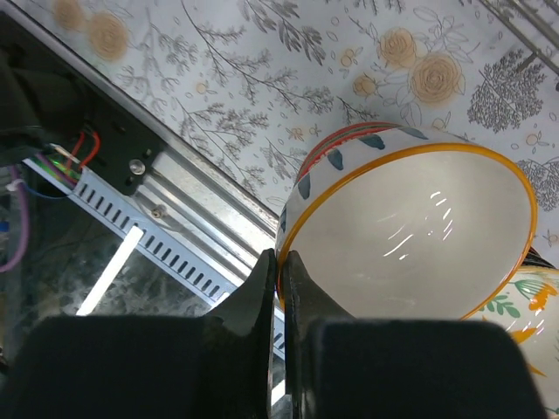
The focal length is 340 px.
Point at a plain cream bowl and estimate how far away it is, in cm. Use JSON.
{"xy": [410, 223], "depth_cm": 16.7}
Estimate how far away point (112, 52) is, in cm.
31.2
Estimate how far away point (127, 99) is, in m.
0.32
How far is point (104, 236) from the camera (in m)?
0.37
